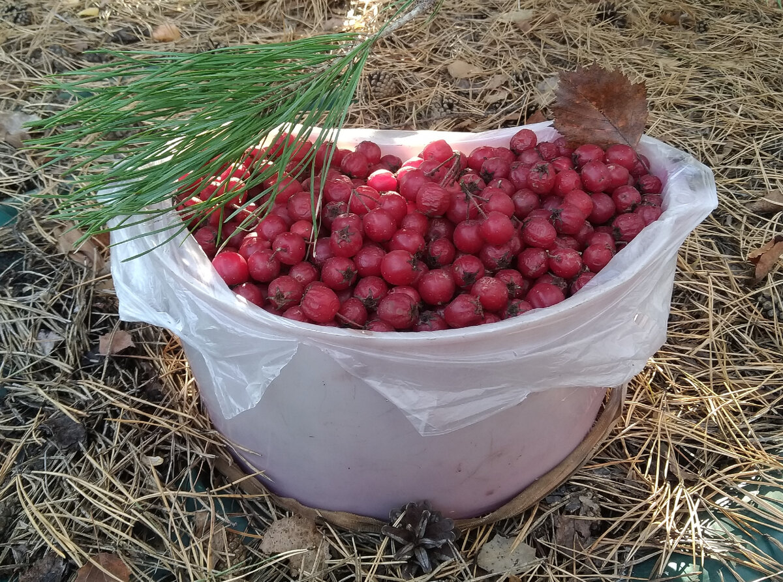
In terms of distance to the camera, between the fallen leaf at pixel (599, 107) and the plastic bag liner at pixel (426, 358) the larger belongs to the fallen leaf.
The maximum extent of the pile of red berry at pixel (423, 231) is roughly 18 centimetres.
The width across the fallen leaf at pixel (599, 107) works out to 4 centimetres.
